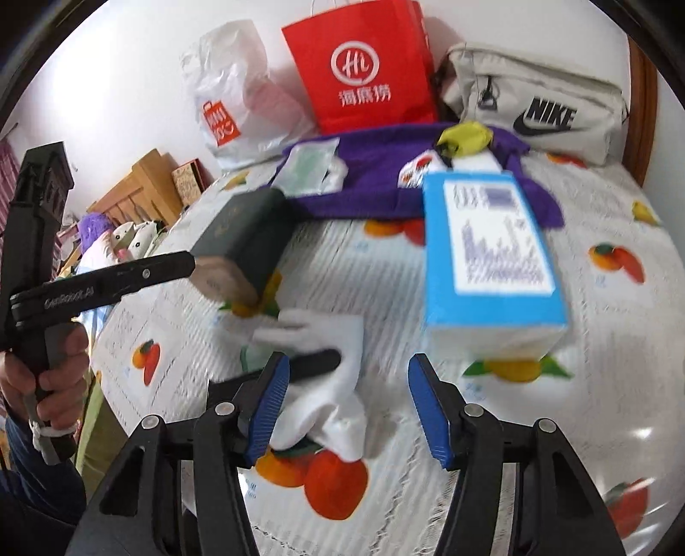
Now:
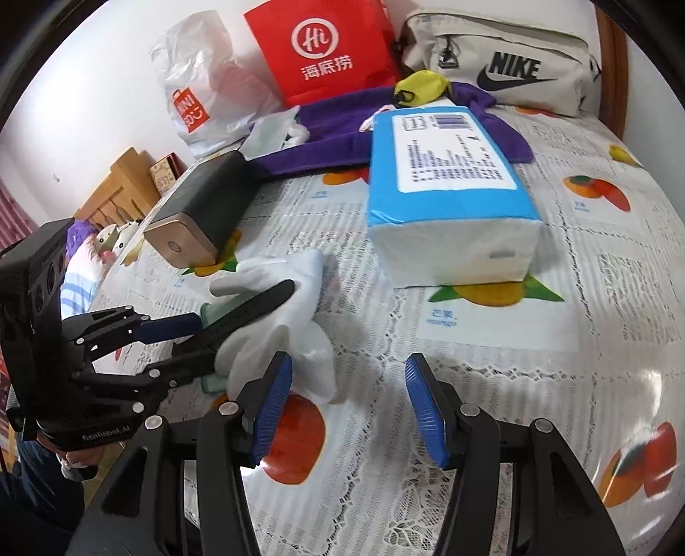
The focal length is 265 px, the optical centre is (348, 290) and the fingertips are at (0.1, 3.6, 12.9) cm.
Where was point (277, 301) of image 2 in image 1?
[323, 369]
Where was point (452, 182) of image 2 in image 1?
[501, 286]
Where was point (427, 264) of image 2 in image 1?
[466, 343]
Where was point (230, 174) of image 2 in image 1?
[270, 215]
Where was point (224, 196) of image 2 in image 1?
[263, 237]
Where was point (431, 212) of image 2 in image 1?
[481, 317]
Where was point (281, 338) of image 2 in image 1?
[326, 407]
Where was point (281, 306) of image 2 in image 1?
[325, 373]
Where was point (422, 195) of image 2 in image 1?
[475, 299]
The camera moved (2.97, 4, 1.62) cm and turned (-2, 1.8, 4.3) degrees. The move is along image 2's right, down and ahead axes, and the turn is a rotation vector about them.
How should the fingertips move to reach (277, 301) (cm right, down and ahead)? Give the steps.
Same point in image 1: (323, 369)
Lens distortion: small
Without the rotation = (323, 369) rotated by (2, -1.8, -4.3) degrees = (320, 361)
Parallax in y = 361 - 301 = 60 px
Pixels from centre = 361 - 290 = 71 px
Depth = (focal length * move down - pixels from centre * move ahead) / parallax = (265 * 4 - 71 * 1.62) / 60 = (1060 - 115.02) / 60 = 944.98 / 60 = 15.7 cm
Right of the camera = (x - centre x) * depth / focal length = (277 - 348) * 15.7 / 265 = -4.2 cm
Down from the camera = (y - centre y) * depth / focal length = (301 - 290) * 15.7 / 265 = 0.7 cm
From the fingertips = (right, down, depth) - fingertips = (-4.2, 0.7, 15.7) - (0.1, 3.6, 12.9) = (-4.3, -2.9, 2.8) cm
Would the fingertips close on that exact spot? no
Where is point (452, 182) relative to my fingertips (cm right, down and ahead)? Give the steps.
Same point in image 1: (501, 286)
Lens distortion: too large to triangulate
Estimated depth ~ 11.9 cm
Right of the camera ~ 5.3 cm
Down from the camera ~ -5.5 cm
From the fingertips = (right, down, depth) - fingertips = (5.3, -5.5, 11.9) - (0.1, 3.6, 12.9) = (5.2, -9.1, -1.0) cm
Would the fingertips close on that exact spot? no
